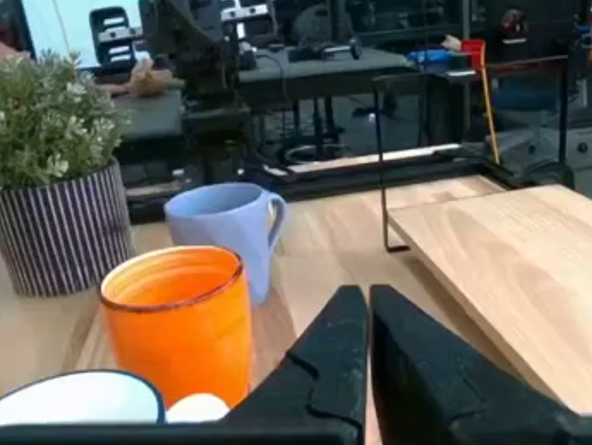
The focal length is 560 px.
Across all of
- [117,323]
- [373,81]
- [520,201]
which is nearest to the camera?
[117,323]

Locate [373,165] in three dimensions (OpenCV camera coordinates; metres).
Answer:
(0.118, -0.085, 0.837)

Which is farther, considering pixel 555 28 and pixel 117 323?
pixel 555 28

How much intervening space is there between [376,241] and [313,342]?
21.35 inches

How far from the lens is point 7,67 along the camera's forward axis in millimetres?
526

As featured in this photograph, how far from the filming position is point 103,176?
1.814 feet

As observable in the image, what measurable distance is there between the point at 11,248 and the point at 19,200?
6.0 cm

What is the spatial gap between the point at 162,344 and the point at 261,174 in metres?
0.507

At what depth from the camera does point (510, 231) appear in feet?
1.608

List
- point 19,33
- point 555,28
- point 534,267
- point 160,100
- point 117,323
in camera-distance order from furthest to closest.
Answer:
point 19,33
point 555,28
point 160,100
point 534,267
point 117,323

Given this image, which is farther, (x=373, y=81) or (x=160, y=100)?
(x=160, y=100)

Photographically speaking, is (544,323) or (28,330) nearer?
(544,323)

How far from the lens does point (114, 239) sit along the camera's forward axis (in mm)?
581

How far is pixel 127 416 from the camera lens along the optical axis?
0.780 feet

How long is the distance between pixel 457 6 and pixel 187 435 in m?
3.999

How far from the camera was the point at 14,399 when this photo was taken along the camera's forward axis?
0.238 meters

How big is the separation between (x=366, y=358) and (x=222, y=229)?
1.278 ft

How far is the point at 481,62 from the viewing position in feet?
7.250

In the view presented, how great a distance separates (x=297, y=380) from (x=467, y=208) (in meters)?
0.514

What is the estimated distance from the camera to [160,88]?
1.388 meters

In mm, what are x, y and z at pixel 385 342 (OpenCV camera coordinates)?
(14, 18, 84)

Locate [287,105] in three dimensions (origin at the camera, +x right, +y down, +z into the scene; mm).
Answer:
(-14, -210, 1001)

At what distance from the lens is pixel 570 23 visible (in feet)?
7.030
